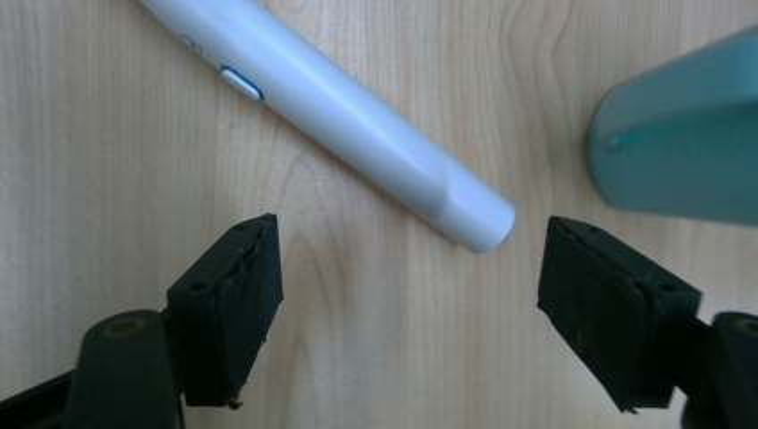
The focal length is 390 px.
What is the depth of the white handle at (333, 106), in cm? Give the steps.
True span ≈ 2.3 cm
Endpoints: (311, 135), (354, 80)
Apparent span = √((354 − 311)² + (135 − 80)²) = 70 px
Depth = focal length × true span ÷ apparent span = 390 × 2.3 ÷ 70 = 12.8 cm
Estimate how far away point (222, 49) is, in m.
0.116
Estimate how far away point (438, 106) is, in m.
0.161
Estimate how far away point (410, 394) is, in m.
0.161
